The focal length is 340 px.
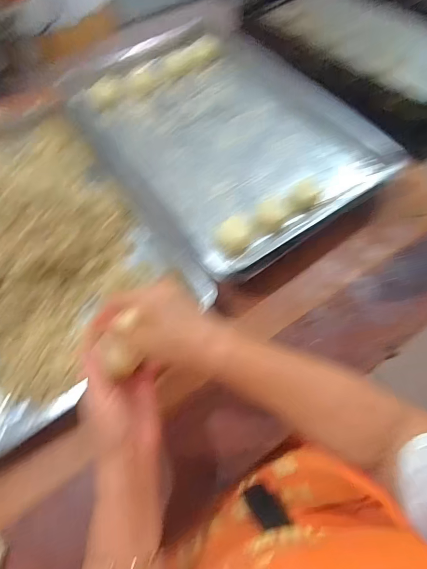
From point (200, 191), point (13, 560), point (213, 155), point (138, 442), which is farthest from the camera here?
point (213, 155)

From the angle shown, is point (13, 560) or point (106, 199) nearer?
point (13, 560)

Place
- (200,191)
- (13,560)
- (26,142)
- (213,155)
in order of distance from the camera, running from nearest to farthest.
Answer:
1. (13,560)
2. (200,191)
3. (213,155)
4. (26,142)

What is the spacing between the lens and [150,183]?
58.9cm

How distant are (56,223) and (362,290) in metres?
0.483

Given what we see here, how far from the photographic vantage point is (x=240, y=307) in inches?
21.69

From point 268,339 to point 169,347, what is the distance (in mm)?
245

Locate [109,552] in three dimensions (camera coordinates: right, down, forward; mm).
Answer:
(-86, 224, 279)

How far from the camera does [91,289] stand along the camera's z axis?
546 mm

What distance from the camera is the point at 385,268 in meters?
0.537

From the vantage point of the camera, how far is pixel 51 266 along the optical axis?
0.517m

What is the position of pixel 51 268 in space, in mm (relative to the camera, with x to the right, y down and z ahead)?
(-244, -24, 517)

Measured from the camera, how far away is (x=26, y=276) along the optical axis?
0.504 metres

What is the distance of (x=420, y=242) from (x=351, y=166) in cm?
18.8

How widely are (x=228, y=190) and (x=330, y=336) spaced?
0.299 metres

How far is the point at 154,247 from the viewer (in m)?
0.565

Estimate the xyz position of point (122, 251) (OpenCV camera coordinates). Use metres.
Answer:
(-0.153, -0.055, 0.579)

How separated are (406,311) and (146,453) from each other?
44.1cm

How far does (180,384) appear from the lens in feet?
1.583

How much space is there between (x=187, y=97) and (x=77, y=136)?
25.2 cm

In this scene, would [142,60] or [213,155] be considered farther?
[142,60]

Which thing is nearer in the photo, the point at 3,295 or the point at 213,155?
the point at 3,295

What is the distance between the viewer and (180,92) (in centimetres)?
76.2
